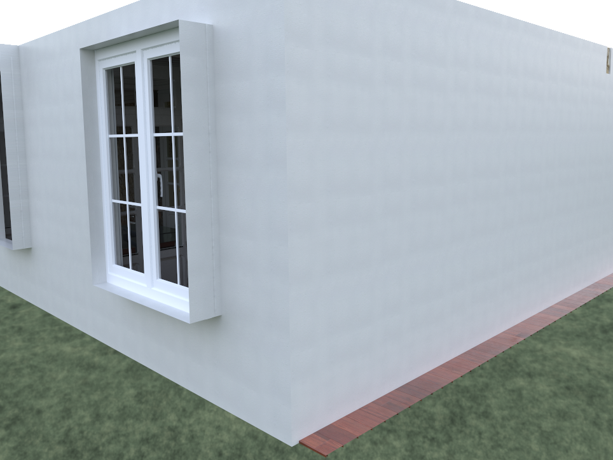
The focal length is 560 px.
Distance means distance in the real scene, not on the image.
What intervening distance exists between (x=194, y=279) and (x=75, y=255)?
248cm

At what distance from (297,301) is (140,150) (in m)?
1.80

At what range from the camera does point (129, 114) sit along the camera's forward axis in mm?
5708

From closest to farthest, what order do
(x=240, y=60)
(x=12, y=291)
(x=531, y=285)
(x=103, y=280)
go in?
(x=240, y=60), (x=103, y=280), (x=531, y=285), (x=12, y=291)

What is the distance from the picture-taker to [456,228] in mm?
4786

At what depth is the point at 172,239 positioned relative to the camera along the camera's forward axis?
626 centimetres

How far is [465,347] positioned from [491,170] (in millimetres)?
1610

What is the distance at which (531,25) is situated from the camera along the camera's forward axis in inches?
214

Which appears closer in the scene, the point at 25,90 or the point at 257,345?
the point at 257,345

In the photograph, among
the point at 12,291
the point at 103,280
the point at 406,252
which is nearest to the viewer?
the point at 406,252

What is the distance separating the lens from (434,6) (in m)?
4.24

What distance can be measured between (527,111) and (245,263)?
345 cm

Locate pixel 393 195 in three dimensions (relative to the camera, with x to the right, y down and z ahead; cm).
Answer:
(64, -26, 411)

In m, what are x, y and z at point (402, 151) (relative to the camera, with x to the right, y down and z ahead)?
(0.71, -0.58, 4.13)

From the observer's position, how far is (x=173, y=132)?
3.99 m

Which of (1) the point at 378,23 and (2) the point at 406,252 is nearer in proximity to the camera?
(1) the point at 378,23

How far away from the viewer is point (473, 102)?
15.7ft

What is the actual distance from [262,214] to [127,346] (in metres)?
2.34

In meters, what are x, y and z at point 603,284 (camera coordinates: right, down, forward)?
(3.79, 0.69, 7.24)

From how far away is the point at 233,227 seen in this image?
12.4 ft

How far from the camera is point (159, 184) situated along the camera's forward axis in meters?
6.06

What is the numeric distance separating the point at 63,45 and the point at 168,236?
7.23 feet

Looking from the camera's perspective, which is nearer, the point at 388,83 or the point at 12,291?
the point at 388,83
